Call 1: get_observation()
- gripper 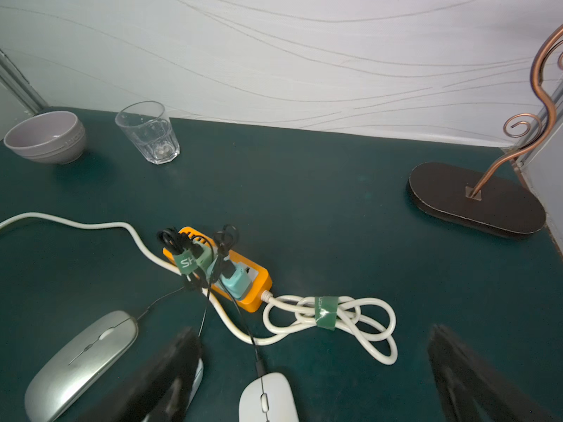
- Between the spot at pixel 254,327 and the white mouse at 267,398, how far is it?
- approx. 8.1 cm
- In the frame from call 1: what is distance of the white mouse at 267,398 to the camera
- approx. 26.2 cm
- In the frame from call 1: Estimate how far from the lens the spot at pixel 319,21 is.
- approx. 41.0 cm
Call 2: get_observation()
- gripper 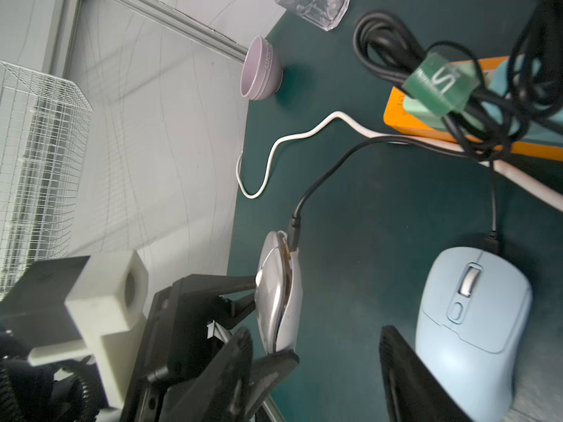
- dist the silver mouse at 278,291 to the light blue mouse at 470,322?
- approx. 12.4 cm
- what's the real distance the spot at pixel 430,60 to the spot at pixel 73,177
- approx. 69.6 cm
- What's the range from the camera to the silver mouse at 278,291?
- approx. 15.0 cm
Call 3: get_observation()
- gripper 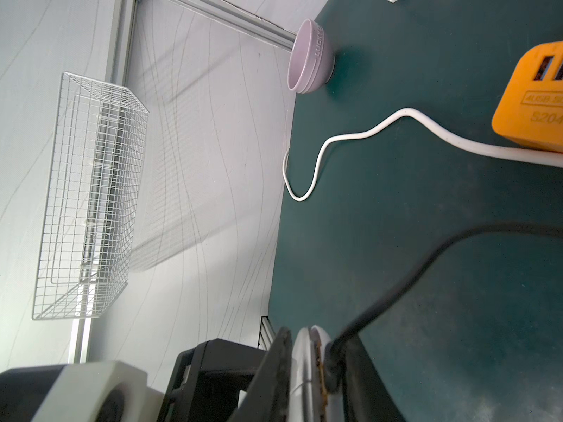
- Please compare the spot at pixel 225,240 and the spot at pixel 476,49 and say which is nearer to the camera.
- the spot at pixel 476,49
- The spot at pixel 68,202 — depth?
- approx. 53.9 cm
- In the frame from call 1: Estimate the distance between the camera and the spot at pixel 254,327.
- approx. 32.8 cm
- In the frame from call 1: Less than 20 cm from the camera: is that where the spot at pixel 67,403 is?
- nope
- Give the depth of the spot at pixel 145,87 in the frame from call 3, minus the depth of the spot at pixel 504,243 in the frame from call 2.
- 42.6 cm
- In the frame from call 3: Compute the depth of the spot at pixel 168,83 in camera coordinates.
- approx. 58.7 cm
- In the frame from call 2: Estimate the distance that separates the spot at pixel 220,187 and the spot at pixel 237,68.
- approx. 33.7 cm
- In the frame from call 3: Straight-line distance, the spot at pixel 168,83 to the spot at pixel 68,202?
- approx. 31.3 cm
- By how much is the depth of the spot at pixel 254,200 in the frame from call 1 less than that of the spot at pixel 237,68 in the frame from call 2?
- 26.4 cm
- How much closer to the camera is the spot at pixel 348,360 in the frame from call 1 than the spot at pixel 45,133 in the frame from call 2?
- 24.4 cm
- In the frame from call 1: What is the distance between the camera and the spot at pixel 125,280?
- approx. 39.4 cm
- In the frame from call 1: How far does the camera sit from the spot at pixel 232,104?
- approx. 57.4 cm
